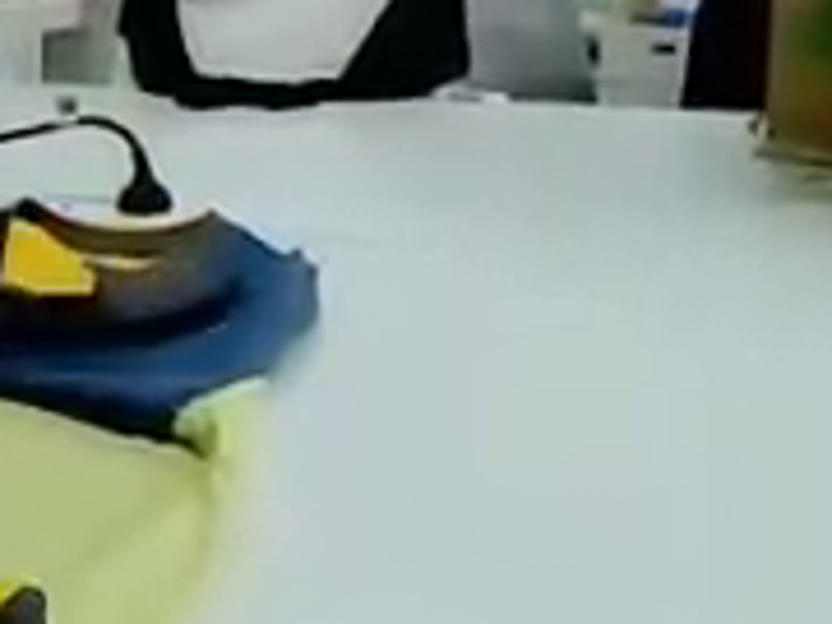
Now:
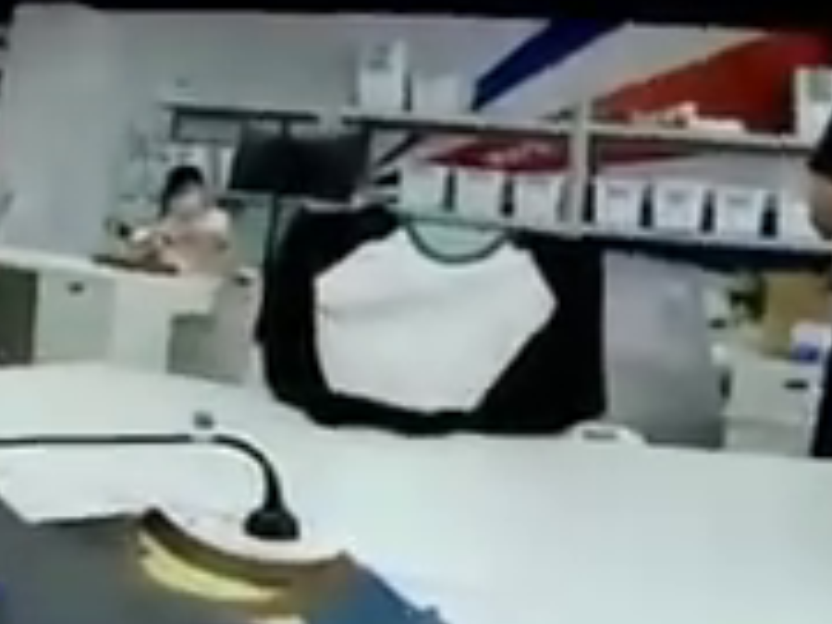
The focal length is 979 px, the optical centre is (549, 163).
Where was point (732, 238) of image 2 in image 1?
out of view
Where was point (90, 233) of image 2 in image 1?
out of view
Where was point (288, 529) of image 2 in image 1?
[160, 201]
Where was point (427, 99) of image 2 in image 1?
out of view
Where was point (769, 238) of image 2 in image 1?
out of view
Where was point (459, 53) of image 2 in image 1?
out of view
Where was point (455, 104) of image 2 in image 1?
out of view
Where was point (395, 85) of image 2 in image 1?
out of view
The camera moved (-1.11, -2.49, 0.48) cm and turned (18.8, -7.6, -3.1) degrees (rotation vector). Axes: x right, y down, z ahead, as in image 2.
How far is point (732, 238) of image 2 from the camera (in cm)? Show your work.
Match in image 1: out of view, so can't triangulate
Estimated depth ≈ 502.1 cm
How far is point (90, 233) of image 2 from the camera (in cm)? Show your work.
Match in image 1: out of view, so can't triangulate
Estimated depth ≈ 572.8 cm
